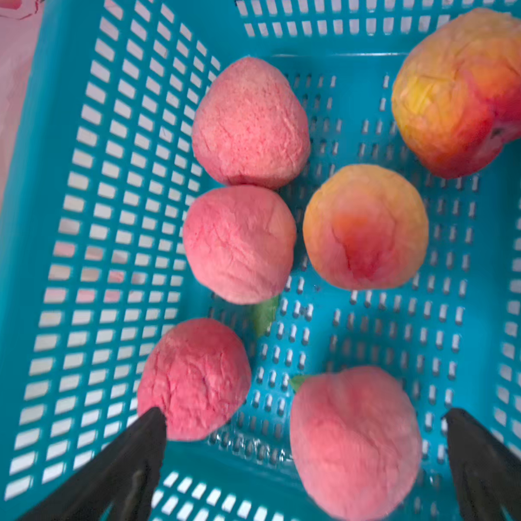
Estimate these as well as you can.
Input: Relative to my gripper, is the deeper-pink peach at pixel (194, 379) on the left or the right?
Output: Left
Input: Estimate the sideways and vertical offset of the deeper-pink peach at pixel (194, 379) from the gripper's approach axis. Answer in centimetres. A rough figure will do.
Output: 6 cm left, 4 cm down
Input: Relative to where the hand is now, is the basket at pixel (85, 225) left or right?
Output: Left
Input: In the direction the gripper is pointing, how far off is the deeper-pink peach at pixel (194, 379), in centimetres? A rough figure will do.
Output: 5 cm
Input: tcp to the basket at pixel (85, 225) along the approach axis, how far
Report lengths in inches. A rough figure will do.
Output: 3 in
